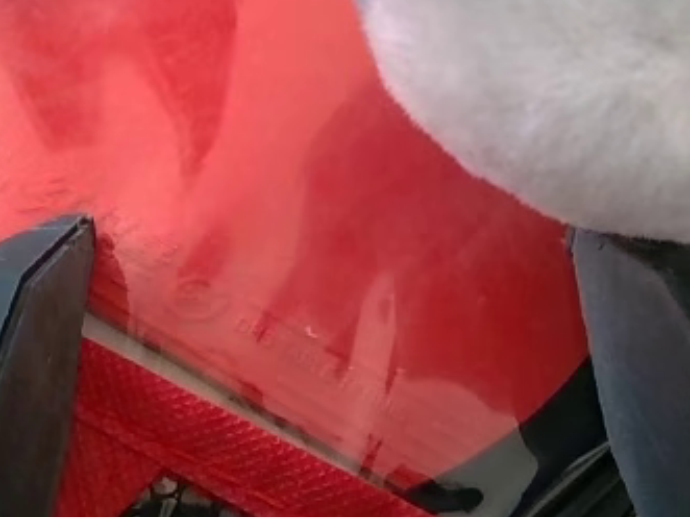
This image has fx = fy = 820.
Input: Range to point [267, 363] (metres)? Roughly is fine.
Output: 0.12 metres
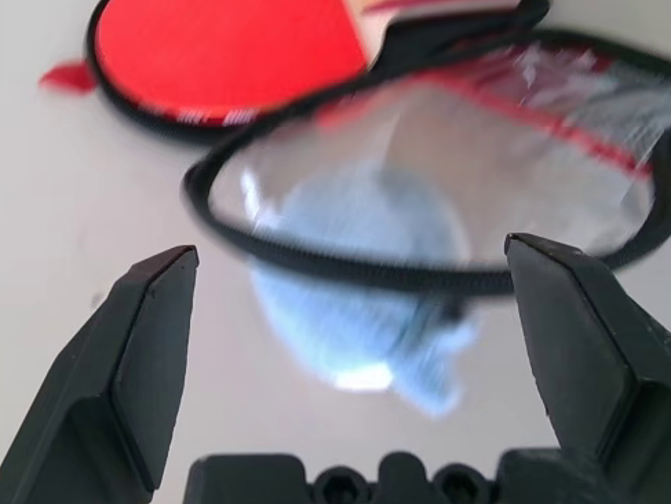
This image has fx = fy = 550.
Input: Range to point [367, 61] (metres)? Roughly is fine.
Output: 0.31 metres
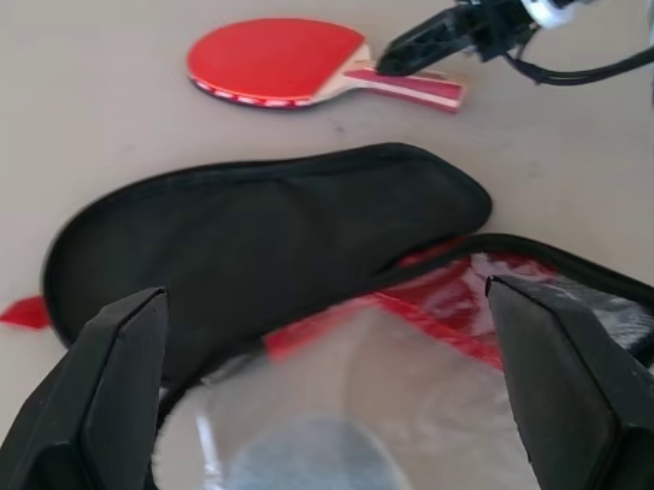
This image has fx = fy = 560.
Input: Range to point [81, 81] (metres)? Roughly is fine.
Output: 0.50 metres
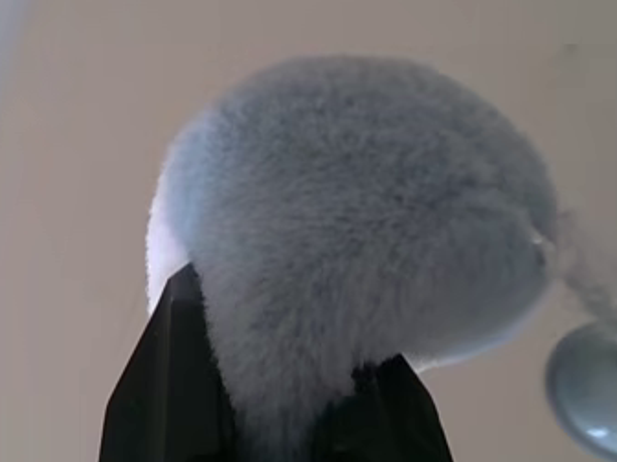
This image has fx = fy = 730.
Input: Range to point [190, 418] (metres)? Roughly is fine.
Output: 0.08 metres
